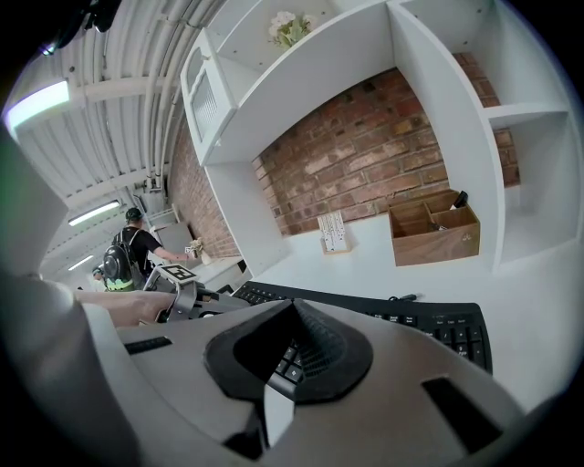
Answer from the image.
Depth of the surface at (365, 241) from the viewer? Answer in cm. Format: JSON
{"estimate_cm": 45.5}
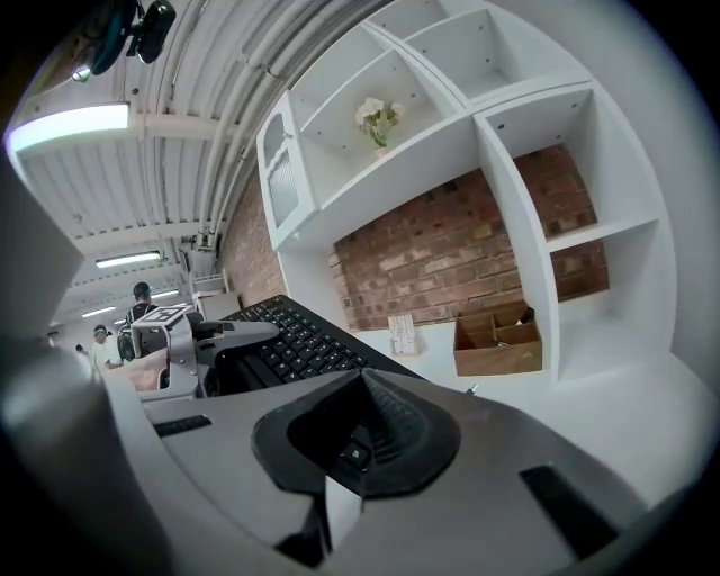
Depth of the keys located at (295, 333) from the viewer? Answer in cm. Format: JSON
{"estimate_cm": 23.8}
